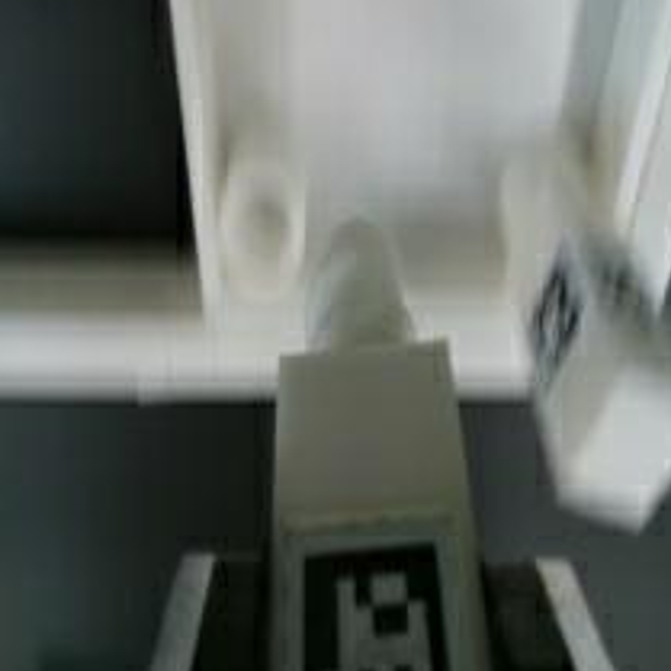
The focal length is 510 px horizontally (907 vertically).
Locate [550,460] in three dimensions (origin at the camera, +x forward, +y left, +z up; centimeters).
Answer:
(28.7, -12.1, -4.0)

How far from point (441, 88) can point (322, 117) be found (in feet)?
0.16

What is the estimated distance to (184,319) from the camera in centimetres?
21.7

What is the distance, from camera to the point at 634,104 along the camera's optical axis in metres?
0.18

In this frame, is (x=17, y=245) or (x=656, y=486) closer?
(x=656, y=486)

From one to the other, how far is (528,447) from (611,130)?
4.61 inches

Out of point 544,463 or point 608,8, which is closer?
point 608,8

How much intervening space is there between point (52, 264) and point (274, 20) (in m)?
0.12

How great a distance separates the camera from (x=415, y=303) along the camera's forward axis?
21.6 cm

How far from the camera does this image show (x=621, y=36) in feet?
0.62

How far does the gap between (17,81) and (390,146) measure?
0.493 feet

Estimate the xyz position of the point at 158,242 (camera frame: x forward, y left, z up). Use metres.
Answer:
(0.229, 0.080, 0.024)

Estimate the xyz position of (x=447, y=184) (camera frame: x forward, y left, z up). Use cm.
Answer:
(21.9, -4.9, 3.7)

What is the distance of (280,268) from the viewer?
213 mm

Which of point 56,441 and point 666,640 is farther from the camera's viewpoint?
point 666,640

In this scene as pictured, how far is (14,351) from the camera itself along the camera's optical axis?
0.21m

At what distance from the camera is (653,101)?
17.8 centimetres

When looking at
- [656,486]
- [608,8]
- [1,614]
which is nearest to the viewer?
[656,486]

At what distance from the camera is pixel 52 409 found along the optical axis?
267 mm

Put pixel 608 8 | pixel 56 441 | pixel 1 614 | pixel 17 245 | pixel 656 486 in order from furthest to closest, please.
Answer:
pixel 1 614 > pixel 56 441 > pixel 17 245 > pixel 608 8 > pixel 656 486

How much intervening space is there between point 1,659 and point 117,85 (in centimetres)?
28.0

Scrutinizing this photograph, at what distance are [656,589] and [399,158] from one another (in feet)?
0.84

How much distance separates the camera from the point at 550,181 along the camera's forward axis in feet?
0.65
